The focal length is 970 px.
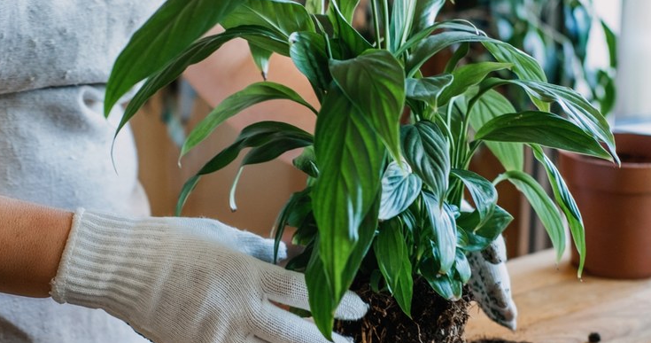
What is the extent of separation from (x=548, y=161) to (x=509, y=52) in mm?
112

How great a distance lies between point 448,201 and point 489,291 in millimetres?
165

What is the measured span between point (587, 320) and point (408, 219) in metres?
0.40

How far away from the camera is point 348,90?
26.4 inches

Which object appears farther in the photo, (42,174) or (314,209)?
(42,174)

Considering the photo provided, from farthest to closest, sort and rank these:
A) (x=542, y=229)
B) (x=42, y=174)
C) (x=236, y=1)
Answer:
(x=542, y=229) → (x=42, y=174) → (x=236, y=1)

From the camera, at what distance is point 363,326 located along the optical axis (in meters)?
0.89

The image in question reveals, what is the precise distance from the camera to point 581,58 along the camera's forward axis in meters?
1.92

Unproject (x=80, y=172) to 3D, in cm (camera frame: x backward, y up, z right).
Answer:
(-115, 0, -29)

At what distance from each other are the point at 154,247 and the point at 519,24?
1.24m

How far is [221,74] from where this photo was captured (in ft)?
4.19

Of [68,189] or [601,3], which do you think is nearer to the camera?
[68,189]

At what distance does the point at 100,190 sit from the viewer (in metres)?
1.18

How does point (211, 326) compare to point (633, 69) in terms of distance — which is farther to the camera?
point (633, 69)

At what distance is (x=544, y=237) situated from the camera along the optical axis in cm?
205

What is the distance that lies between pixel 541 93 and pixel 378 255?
0.19 metres

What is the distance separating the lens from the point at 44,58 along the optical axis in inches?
42.6

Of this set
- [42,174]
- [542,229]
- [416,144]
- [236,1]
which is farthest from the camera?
[542,229]

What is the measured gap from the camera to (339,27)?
2.64ft

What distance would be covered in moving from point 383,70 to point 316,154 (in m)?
0.07

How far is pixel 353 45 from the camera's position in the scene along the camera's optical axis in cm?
81

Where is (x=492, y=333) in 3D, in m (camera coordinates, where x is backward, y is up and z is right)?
(-1.09, -0.18, 0.19)

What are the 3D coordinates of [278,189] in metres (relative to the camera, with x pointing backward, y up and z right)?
(-2.28, -0.04, -0.11)
